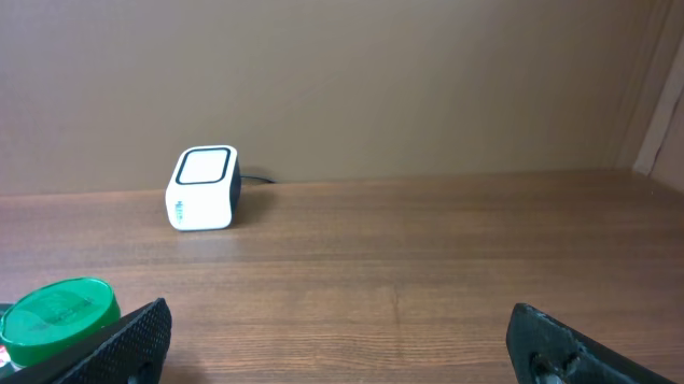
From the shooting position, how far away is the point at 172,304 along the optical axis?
1.202 ft

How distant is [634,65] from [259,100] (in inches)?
24.24

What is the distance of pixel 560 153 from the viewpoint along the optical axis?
2.069 ft

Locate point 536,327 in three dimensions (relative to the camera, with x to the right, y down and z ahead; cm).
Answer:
(4.6, 3.2, 8.2)

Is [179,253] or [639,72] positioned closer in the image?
[179,253]

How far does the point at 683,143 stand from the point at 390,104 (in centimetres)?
47.9

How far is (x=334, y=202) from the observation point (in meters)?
0.565

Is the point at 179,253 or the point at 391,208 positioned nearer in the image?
the point at 179,253

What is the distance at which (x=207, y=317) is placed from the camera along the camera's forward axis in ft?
1.144

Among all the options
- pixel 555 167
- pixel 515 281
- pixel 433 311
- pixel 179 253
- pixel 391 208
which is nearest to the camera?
pixel 433 311

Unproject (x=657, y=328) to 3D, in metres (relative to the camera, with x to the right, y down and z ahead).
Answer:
(0.289, 0.125, 0.320)

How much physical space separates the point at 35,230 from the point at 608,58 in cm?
93.4

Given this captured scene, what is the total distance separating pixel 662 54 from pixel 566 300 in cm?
48.6

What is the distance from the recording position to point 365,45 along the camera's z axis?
54.2 cm

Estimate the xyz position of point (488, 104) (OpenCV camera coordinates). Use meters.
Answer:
(0.247, -0.147, 0.589)

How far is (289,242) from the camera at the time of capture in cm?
46.6

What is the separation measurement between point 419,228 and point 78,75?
582 mm

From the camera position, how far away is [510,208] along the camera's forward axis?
0.526 metres

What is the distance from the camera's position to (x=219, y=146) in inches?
21.89

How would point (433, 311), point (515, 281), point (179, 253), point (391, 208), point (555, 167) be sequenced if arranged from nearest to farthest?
point (433, 311) < point (515, 281) < point (179, 253) < point (391, 208) < point (555, 167)

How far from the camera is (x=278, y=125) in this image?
59.4 centimetres

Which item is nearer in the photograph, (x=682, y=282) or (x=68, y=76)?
(x=682, y=282)

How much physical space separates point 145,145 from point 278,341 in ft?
1.497
